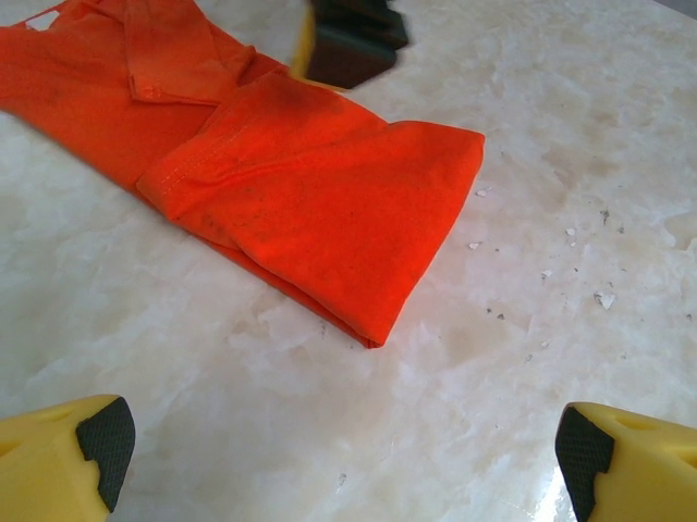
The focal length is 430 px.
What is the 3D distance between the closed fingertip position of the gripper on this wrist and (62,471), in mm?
53

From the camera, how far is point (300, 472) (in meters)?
0.221

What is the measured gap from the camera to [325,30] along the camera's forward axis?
0.214 m

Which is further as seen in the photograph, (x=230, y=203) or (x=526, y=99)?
(x=526, y=99)

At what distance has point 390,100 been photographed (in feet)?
1.233

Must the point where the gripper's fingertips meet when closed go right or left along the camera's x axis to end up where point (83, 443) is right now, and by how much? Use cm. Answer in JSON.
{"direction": "left", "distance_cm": 4.9}

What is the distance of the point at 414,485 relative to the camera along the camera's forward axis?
223mm

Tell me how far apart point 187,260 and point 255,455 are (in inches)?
5.00

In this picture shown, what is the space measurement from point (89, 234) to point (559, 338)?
0.312 m

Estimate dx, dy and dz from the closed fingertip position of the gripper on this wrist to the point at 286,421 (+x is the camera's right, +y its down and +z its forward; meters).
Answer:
(-0.030, 0.051, 0.139)

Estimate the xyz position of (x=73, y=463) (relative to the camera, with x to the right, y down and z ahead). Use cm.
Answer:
(-4.8, 3.6, 7.6)

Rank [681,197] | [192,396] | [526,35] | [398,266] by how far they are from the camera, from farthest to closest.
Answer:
[526,35], [681,197], [398,266], [192,396]

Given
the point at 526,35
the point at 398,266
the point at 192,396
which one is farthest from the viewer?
the point at 526,35

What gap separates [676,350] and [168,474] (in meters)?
0.321

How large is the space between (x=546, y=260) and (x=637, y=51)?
331 millimetres

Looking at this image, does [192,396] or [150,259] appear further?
[150,259]

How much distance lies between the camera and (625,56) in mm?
456

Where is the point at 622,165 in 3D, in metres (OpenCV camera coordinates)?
(0.243, -0.086, 0.367)

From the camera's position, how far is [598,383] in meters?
0.263

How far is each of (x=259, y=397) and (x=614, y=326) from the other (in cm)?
23.6

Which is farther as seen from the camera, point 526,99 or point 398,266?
point 526,99

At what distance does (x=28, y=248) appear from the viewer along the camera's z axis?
0.267m

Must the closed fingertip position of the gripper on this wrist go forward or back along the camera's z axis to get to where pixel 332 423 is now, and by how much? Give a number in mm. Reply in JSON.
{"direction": "forward", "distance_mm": 141}

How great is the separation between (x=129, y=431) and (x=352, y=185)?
225mm

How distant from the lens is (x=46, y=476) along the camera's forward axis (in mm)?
70

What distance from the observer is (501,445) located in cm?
23.9

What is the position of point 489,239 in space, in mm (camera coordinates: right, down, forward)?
(107, -18, 310)
